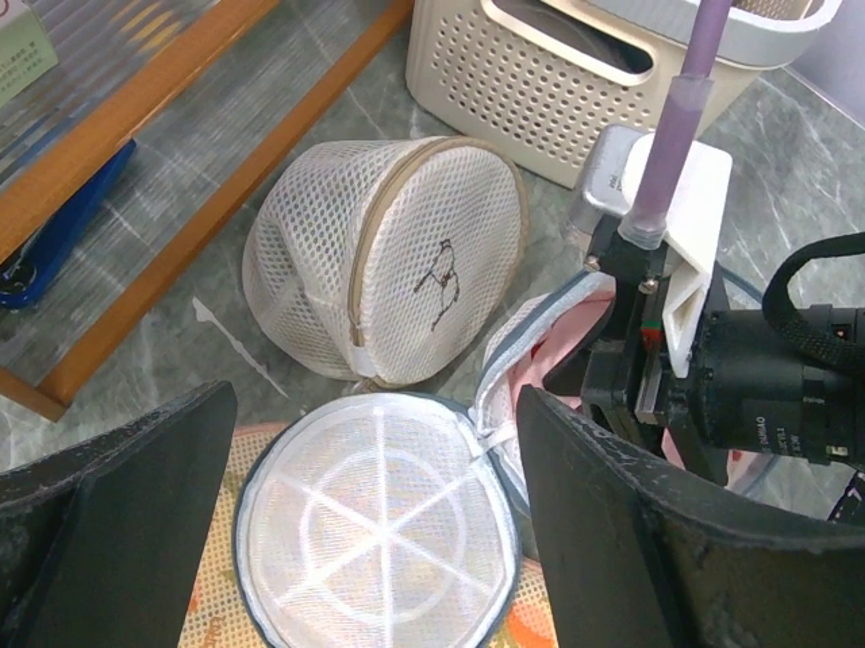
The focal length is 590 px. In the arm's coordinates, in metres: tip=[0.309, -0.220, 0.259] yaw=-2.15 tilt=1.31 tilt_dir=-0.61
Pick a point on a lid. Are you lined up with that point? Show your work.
Lid: pixel (377, 543)
Where the gripper would land if it went straight down: (348, 498)
Error right in the picture: about 0.017 m
Error up in the picture: about -0.024 m
Picture right, in the arm's axes = (cos(yaw), sin(yaw)) = (cos(-2.15), sin(-2.15)) = (-0.547, -0.837)
Picture up, in the arm's axes = (-sin(yaw), cos(yaw)) = (0.837, -0.547)
Move = error right * picture right + error up * picture up = 0.017 * (-0.547, -0.837) + (-0.024) * (0.837, -0.547) = (-0.029, -0.001) m
Goal = tip + move = (0.309, -0.220) + (-0.029, -0.001) = (0.280, -0.221) m
Length of the move = sqrt((-0.029)^2 + (-0.001)^2) = 0.029 m
Lined up (within 0.02 m)? 0.029 >= 0.02, so no
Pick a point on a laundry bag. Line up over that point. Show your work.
Laundry bag: pixel (389, 230)
Where the gripper would land if it went straight down: (348, 498)
Error right in the picture: about 0.012 m
Error up in the picture: about 0.122 m
Picture right, in the arm's axes = (cos(yaw), sin(yaw)) = (cos(-2.15), sin(-2.15)) = (-0.547, -0.837)
Picture up, in the arm's axes = (-sin(yaw), cos(yaw)) = (0.837, -0.547)
Move = error right * picture right + error up * picture up = 0.012 * (-0.547, -0.837) + 0.122 * (0.837, -0.547) = (0.096, -0.077) m
Goal = tip + move = (0.309, -0.220) + (0.096, -0.077) = (0.405, -0.297) m
Length of the move = sqrt(0.096^2 + (-0.077)^2) = 0.123 m
Lined up before the move (within 0.02 m)? 0.123 >= 0.02, so no
